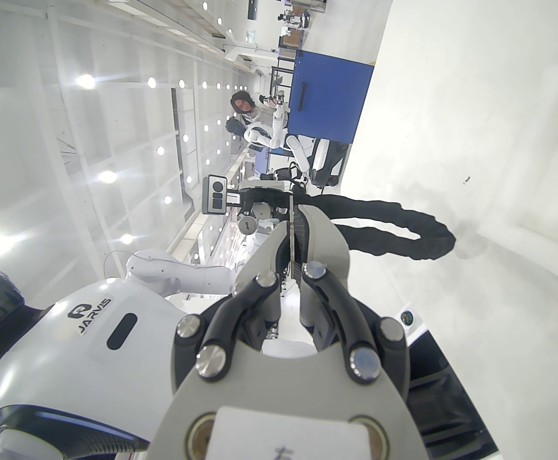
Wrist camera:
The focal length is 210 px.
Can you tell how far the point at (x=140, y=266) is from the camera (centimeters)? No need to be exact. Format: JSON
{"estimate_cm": 51}

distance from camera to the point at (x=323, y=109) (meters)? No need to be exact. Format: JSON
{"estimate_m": 1.17}

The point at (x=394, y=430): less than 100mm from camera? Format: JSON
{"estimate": true}

